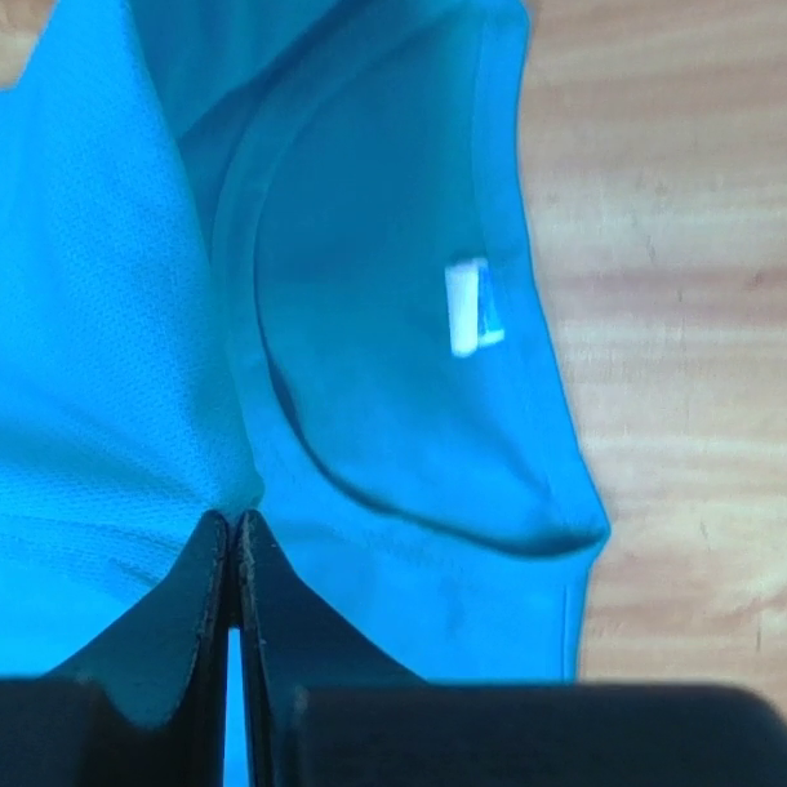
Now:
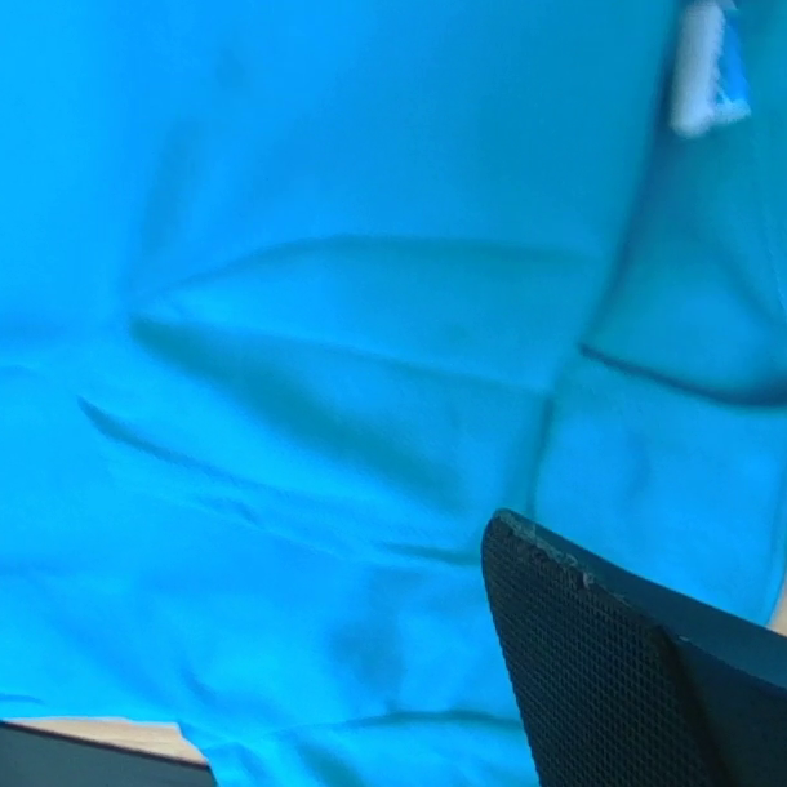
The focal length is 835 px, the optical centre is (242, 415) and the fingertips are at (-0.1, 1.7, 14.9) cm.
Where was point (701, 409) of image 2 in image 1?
[494, 558]
